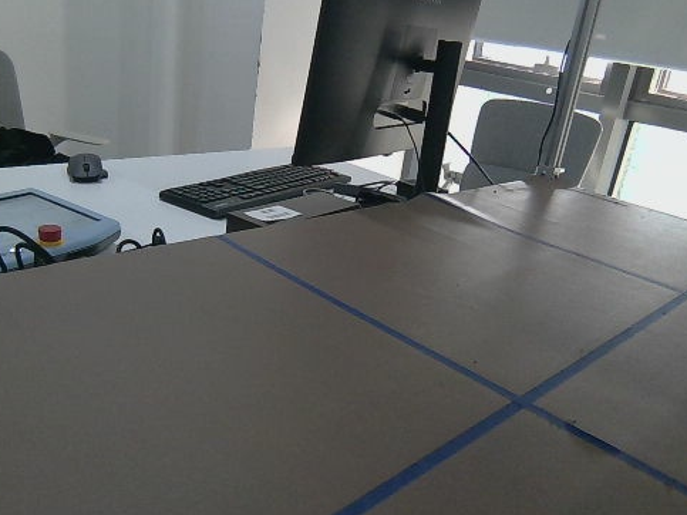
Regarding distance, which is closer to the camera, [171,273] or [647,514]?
[647,514]

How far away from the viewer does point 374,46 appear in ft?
3.235

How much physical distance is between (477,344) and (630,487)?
189mm

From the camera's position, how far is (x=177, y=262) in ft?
2.193

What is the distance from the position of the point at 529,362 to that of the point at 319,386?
0.656 feet

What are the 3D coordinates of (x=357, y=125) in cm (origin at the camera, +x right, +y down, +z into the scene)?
(2.2, -20.5, 103.3)

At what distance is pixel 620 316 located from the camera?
707mm

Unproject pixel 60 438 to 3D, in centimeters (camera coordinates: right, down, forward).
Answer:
(-17.2, 11.0, 39.4)

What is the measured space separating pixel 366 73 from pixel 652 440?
679 millimetres

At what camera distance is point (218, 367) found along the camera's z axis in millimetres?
497

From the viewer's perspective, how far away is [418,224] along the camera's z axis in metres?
0.910

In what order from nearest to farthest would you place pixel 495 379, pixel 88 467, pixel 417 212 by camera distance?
pixel 88 467 → pixel 495 379 → pixel 417 212

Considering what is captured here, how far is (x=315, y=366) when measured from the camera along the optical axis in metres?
0.520

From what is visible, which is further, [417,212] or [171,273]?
[417,212]

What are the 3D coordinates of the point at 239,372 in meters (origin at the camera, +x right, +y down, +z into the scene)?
(-0.078, 0.087, 0.495)

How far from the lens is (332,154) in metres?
1.010

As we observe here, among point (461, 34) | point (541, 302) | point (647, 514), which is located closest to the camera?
point (647, 514)

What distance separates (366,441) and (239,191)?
31.66 inches

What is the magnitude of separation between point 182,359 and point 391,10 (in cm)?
68.5

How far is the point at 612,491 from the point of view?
1.407 ft

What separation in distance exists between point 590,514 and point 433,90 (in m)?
0.816

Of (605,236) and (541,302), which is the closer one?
(541,302)

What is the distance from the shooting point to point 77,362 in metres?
0.474
